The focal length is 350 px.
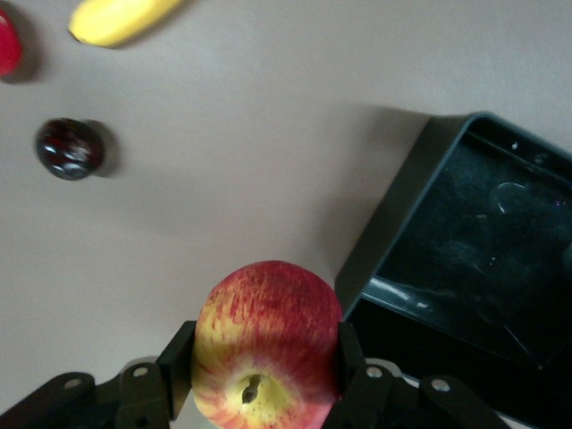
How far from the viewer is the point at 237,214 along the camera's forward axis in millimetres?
396

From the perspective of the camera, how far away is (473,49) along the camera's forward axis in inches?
12.67

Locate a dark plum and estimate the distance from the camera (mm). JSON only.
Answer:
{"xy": [69, 148], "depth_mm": 330}

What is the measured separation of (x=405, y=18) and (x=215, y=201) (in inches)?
10.34

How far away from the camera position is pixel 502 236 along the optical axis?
0.385 meters

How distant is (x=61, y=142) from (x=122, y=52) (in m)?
0.107

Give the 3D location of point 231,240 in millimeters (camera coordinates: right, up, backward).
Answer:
(-67, -27, -409)

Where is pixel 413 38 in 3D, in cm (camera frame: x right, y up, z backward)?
(11.7, 16.8, -32.2)

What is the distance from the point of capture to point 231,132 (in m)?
0.363

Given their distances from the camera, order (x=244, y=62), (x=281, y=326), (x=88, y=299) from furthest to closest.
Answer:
(x=88, y=299) > (x=244, y=62) > (x=281, y=326)

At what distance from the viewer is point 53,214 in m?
0.410

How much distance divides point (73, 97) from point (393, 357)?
17.00 inches

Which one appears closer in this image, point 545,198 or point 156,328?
point 545,198

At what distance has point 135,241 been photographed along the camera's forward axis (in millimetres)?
417

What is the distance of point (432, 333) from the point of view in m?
0.427

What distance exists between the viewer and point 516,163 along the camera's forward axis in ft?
1.165

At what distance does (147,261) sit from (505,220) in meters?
0.418

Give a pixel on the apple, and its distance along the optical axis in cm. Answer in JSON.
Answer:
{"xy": [268, 332], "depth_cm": 12.5}

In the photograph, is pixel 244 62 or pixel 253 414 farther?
pixel 244 62
